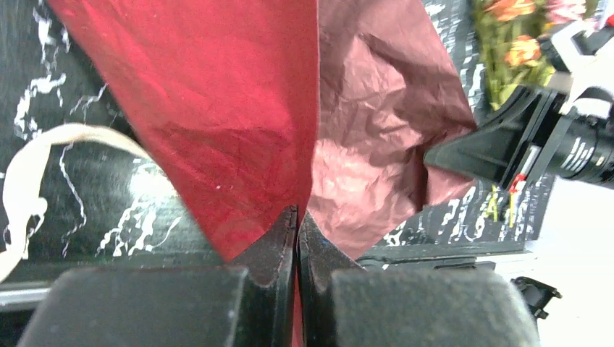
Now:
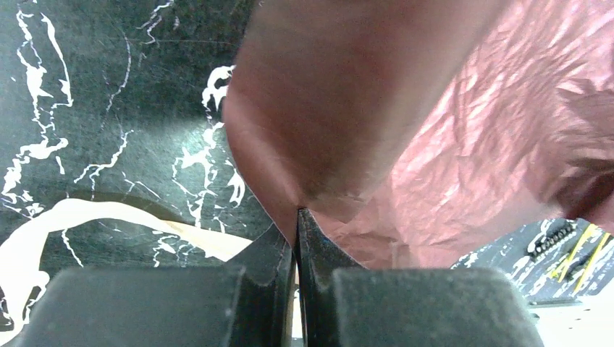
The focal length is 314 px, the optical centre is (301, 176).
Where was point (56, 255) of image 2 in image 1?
[54, 181]
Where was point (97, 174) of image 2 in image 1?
[88, 106]
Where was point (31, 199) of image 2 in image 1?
[36, 126]
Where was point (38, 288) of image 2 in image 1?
[37, 218]
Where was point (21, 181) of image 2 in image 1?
[29, 112]
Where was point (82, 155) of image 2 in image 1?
[77, 89]
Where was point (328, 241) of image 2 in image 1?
on the gripper
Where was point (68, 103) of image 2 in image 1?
[67, 48]
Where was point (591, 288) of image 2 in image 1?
[528, 231]
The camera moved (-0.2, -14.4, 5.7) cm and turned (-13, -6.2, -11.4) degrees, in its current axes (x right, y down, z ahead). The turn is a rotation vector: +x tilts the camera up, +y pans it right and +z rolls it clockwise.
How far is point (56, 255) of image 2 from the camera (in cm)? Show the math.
In image 1: (54, 181)
Lens distortion: small
Without the rotation = (54, 181) rotated by (13, 6.2, 11.4) degrees = (107, 67)
Shift in y = 67 - 255 = -188 px
Pixels from centre = 67 - 176 = -109 px
Depth = (focal length · move down - pixels from centre · move ahead) / shift = (314 · (-14.4) - (-109) · 5.7) / (-188) = (-4521.6 - (-621.3)) / (-188) = -3900.3 / (-188) = 20.7 cm
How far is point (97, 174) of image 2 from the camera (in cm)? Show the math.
In image 1: (88, 106)
Lens distortion: small
Without the rotation = (88, 106) rotated by (13, 6.2, 11.4) degrees = (142, -7)
Shift in y = -7 - 174 = -181 px
Pixels from centre = -7 - 176 = -183 px
Depth = (focal length · move down - pixels from centre · move ahead) / shift = (314 · (-14.4) - (-183) · 5.7) / (-181) = (-4521.6 - (-1043.1)) / (-181) = -3478.5 / (-181) = 19.2 cm
